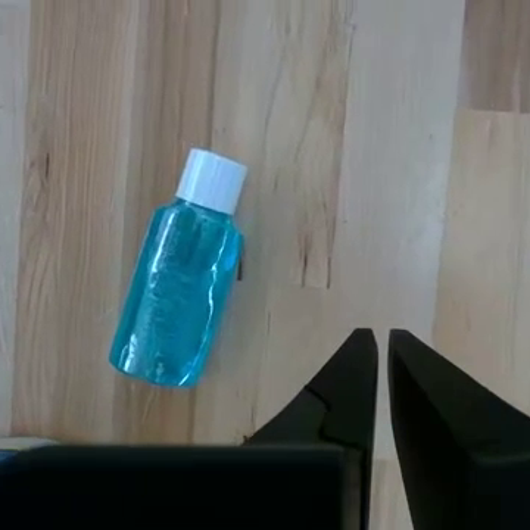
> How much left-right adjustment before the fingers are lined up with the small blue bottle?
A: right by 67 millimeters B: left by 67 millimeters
B
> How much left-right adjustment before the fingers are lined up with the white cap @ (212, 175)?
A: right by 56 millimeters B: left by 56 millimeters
B
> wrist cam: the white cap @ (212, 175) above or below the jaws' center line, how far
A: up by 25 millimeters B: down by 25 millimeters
A
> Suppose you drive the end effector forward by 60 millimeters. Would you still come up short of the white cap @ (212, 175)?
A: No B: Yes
B
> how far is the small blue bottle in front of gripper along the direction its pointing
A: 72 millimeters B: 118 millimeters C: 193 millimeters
A
